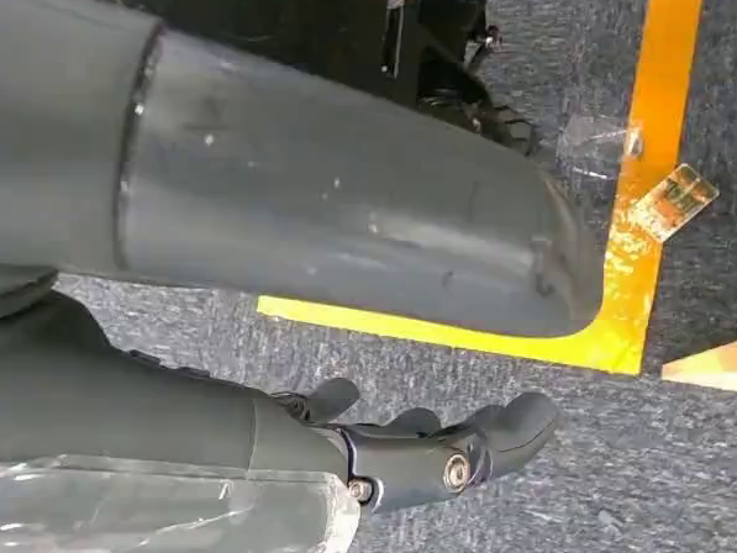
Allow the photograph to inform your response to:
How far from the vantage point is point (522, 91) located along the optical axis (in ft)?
2.347

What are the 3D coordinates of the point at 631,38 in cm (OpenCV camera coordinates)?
(34.0, -30.8, 66.4)

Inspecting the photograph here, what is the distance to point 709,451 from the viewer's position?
1.806 ft

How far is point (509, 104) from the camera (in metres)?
0.722

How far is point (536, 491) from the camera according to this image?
62.0 cm

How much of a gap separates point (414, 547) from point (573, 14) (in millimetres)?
736

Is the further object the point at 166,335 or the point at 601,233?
the point at 166,335

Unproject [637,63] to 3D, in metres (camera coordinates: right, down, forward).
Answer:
(0.345, -0.273, 0.656)

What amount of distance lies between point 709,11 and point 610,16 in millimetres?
117

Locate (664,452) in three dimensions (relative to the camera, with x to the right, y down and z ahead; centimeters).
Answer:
(33.4, 19.9, 56.9)

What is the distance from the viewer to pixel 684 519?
1.806ft

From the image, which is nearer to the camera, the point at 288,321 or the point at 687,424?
the point at 687,424

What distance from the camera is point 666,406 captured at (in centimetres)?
57.6

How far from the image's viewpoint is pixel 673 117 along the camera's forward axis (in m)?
0.626

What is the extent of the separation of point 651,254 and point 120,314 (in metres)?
0.839

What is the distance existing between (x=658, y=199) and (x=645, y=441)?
28.7 cm

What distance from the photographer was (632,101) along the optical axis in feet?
2.137

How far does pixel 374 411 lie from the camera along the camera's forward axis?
725 millimetres

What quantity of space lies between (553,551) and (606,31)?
2.159ft

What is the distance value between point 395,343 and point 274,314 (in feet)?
0.663
